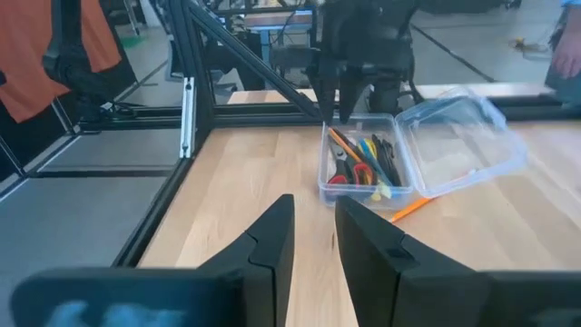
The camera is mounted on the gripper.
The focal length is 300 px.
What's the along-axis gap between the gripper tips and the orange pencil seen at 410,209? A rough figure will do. About 25 centimeters, forward only.
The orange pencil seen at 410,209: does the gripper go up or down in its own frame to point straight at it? The gripper should go down.
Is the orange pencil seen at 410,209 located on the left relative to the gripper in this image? No.
